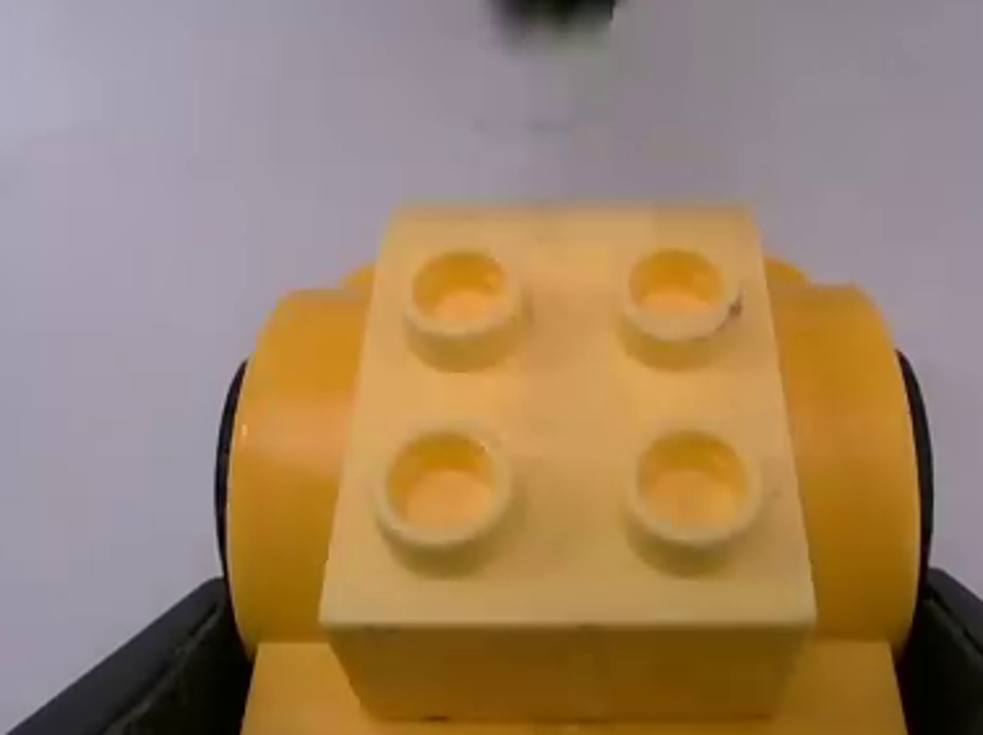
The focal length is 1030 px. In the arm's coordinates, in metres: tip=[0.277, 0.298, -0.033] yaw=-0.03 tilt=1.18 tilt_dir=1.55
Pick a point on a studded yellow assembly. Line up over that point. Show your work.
Studded yellow assembly: at (569, 433)
Spot straight below the gripper: (579, 634)
Error right in the picture ≈ 0.000 m
Error up in the picture ≈ 0.001 m
Picture right, in the arm's axes = (cos(yaw), sin(yaw)) = (cos(-0.03), sin(-0.03)) = (1.000, -0.030)
Picture up, in the arm's axes = (-sin(yaw), cos(yaw)) = (0.030, 1.000)
Move = error right · picture right + error up · picture up = 0.000 · (1.000, -0.030) + 0.001 · (0.030, 1.000) = (0.000, 0.001) m
Goal = tip + move = (0.277, 0.298) + (0.000, 0.001) = (0.277, 0.299) m
Length of the move = √(0.000² + 0.001²) = 0.001 m
Lined up to begin with (within 0.02 m)? 0.001 < 0.02, so yes
